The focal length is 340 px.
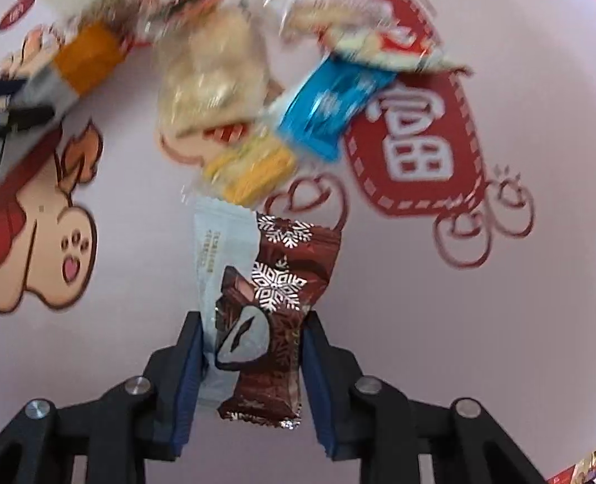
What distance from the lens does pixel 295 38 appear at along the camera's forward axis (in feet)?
0.679

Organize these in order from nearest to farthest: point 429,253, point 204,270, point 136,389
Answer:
point 136,389, point 204,270, point 429,253

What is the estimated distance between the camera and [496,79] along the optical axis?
209 millimetres

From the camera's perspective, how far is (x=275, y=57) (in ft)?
0.664

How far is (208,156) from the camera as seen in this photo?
18.5 cm

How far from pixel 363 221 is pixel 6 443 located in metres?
0.176

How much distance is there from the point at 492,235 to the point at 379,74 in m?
0.116

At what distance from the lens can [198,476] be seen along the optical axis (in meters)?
0.147

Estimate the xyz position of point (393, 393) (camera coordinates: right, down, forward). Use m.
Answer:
(0.024, 0.036, 0.075)

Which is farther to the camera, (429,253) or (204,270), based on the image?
(429,253)

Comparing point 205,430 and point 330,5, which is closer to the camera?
point 205,430

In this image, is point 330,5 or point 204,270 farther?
point 330,5

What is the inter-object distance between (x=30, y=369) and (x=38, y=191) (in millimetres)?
119

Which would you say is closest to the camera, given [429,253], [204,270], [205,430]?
[204,270]

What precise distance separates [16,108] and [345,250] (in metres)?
0.207

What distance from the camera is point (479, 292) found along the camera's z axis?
0.571 feet

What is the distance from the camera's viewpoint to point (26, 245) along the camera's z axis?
169 mm

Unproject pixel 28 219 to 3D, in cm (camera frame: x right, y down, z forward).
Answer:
(-17.6, -1.4, 17.2)

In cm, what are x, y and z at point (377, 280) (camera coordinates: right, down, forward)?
(4.2, 2.0, 17.4)

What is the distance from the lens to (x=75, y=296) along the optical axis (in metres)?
0.164

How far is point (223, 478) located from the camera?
0.147 metres

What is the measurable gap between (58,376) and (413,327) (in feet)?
0.671

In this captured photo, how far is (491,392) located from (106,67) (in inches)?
12.42
